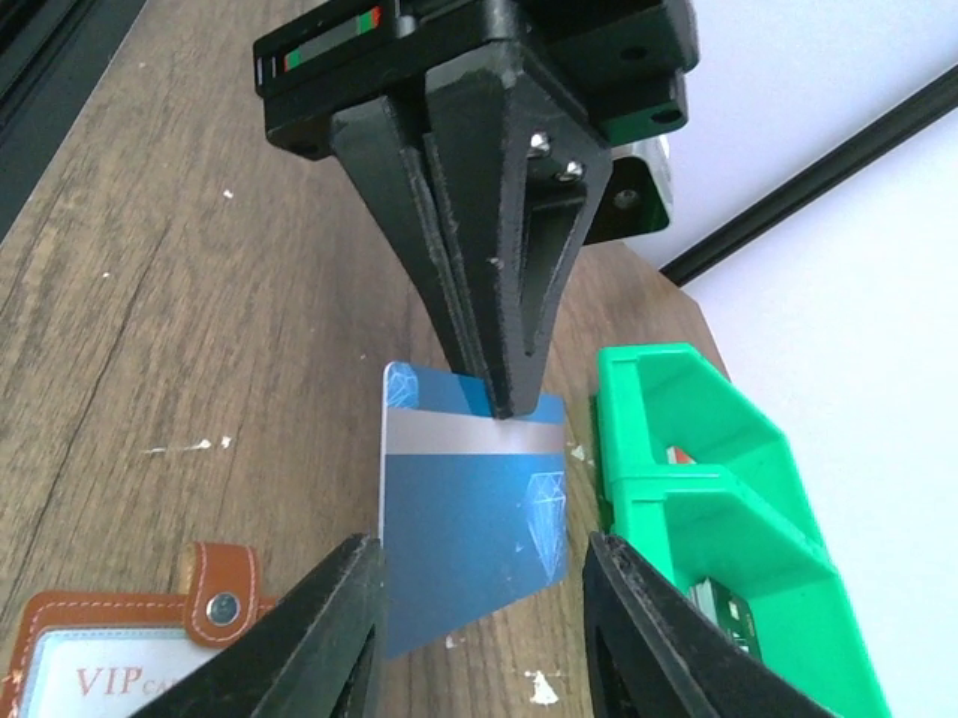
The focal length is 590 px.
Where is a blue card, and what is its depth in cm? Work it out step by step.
Location: (470, 482)
Opposite edges: (470, 377), (475, 620)
Apparent size = √((475 − 470)² + (620 − 377)²) = 243 px
Real size ≈ 5.4 cm
Distance = focal length × real size / apparent size = 590 × 5.4 / 243 = 13.1 cm
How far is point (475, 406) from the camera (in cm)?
13.4
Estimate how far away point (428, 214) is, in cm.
13.0
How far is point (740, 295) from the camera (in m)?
0.782
